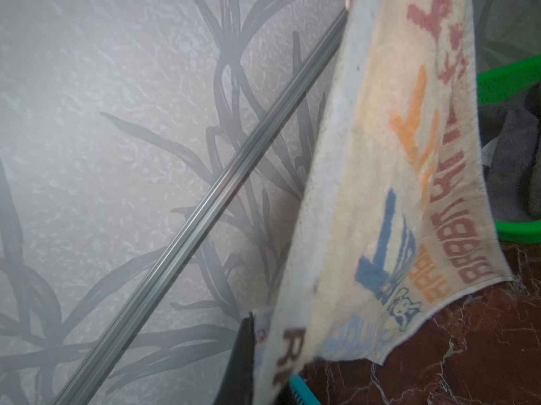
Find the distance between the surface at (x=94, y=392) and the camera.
35 cm
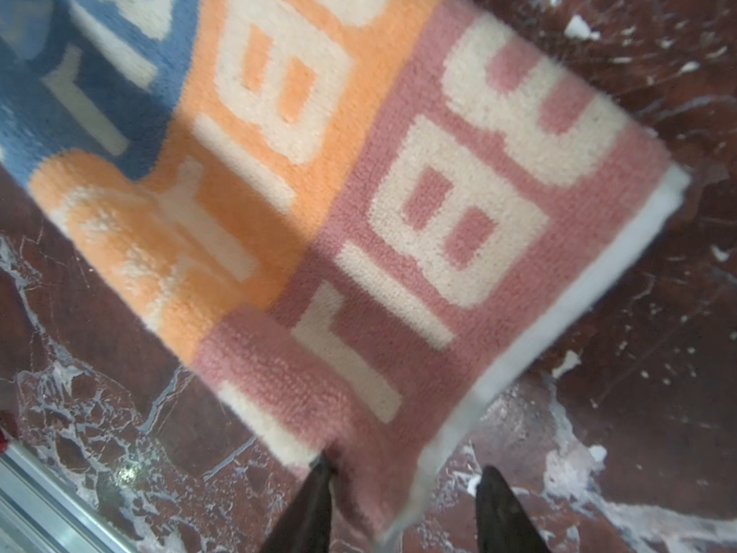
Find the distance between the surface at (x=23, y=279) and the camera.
21 cm
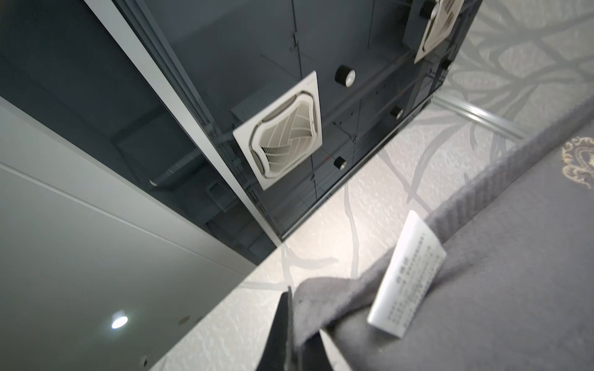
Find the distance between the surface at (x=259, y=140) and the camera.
191 cm
